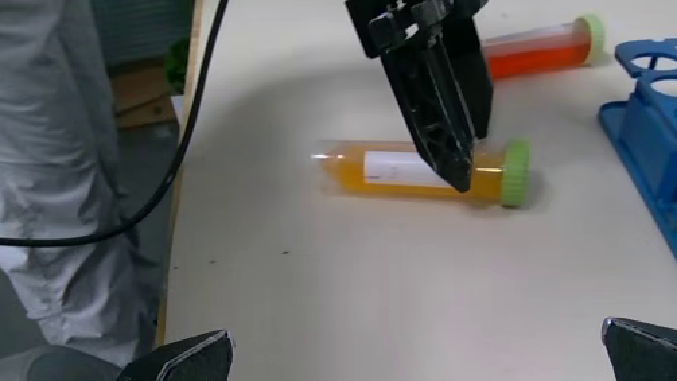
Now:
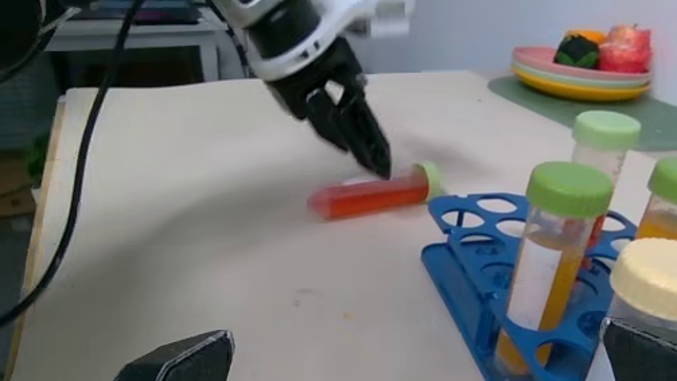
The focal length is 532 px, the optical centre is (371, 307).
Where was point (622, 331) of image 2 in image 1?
on the gripper
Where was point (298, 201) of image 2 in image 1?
hidden
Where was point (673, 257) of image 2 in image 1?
out of view
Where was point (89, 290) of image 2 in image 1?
[237, 148]
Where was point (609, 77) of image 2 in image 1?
out of view
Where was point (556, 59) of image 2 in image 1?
out of view
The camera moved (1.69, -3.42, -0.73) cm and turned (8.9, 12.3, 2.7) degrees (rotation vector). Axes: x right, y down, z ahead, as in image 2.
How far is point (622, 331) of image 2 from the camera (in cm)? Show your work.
In image 1: it moves with the camera, so can't triangulate
Depth by eye ~ 9.7 cm
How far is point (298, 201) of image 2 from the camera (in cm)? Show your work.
In image 1: hidden, so can't triangulate
Depth by eye ~ 46.0 cm
